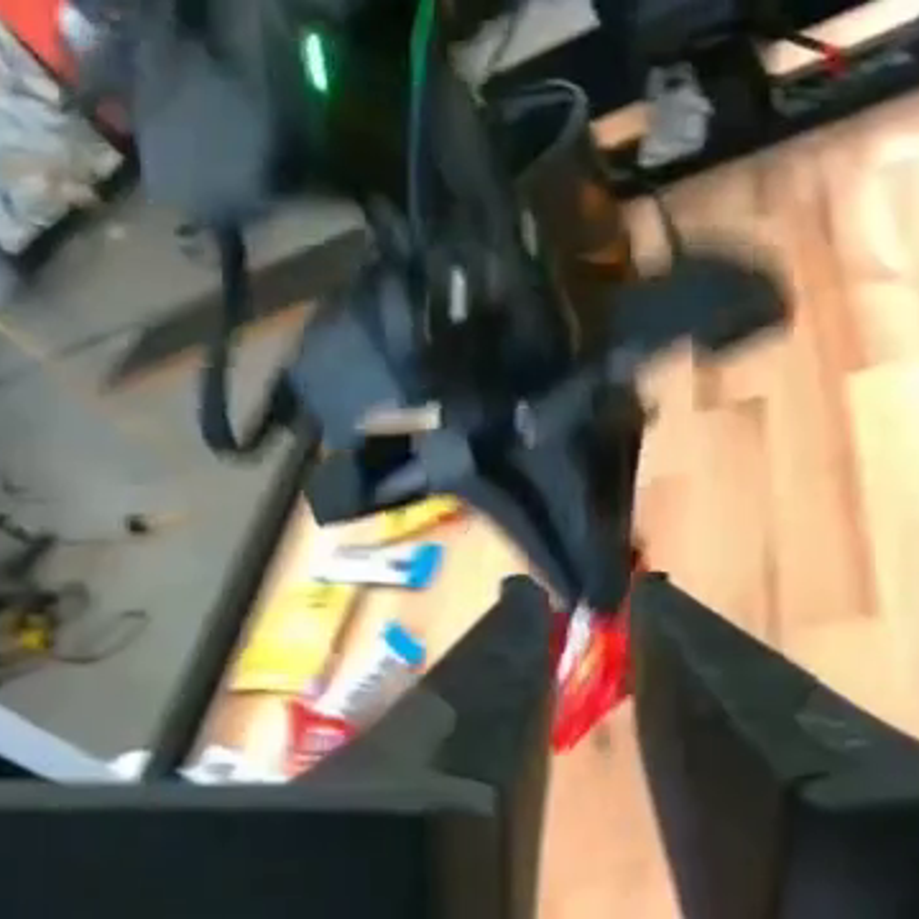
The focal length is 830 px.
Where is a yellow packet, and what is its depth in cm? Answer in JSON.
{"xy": [284, 662], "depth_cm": 51.3}
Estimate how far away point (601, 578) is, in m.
0.277
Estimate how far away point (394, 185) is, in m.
0.259
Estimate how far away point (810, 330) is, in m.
0.491
